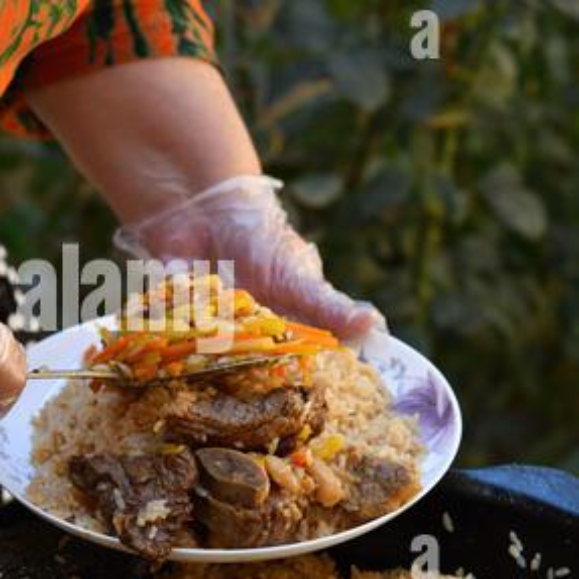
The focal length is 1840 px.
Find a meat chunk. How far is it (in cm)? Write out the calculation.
Pixel: (245, 420)
Opposite edges: (166, 428), (321, 410)
Span in the image = √((321 - 166)² + (428 - 410)²) = 156 px
True span ≈ 8.8 cm
Depth = focal length × true span / span in the image = 1840 × 8.8 / 156 = 103.8 cm
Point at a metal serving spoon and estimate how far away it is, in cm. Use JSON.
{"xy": [35, 374], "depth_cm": 101.7}
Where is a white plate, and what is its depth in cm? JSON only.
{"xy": [374, 350], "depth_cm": 117.4}
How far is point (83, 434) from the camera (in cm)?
109.7
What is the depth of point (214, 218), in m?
1.25
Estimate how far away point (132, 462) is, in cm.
103.4
